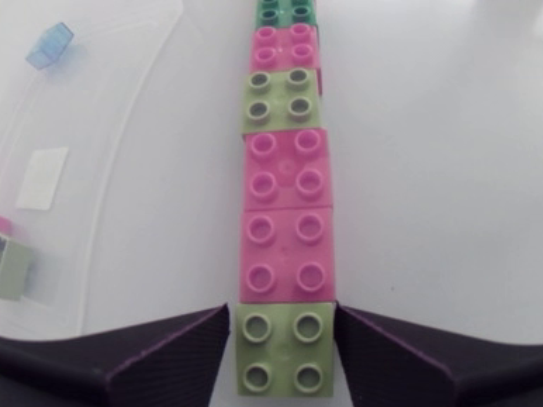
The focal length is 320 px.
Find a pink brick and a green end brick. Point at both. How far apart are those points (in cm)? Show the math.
Pink brick: at (286, 234), depth: about 11.0 cm
Green end brick: at (283, 331), depth: about 10.0 cm
Offset across the image: about 3.1 cm
Depth offset = 11.0 - 10.0 = 1.0 cm
Distance = sqrt(offset across the image^2 + depth offset^2) = sqrt(3.1^2 + 1.0^2) = 3.3 cm
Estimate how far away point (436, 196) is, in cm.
12.2
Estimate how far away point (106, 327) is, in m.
0.126
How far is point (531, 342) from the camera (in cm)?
10.0
